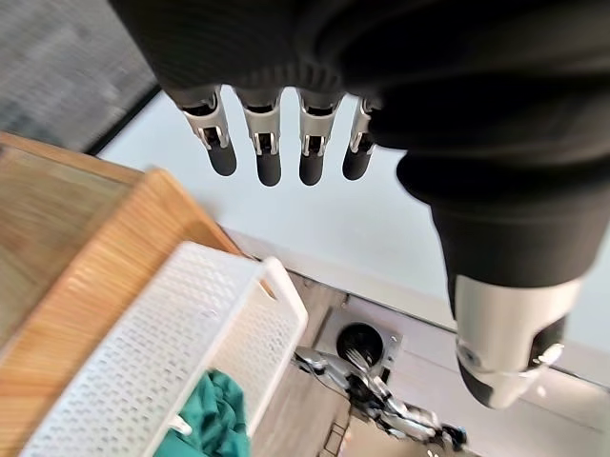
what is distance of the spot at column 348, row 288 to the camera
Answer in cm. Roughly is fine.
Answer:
41 cm
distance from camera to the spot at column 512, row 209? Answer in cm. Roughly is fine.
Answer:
5 cm
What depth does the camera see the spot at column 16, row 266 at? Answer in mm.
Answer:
323 mm
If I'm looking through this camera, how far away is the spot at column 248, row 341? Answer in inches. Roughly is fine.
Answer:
18 in
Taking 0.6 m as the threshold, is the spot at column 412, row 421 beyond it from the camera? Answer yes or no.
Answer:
Yes
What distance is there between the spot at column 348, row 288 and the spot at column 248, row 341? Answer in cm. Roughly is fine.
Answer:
18 cm
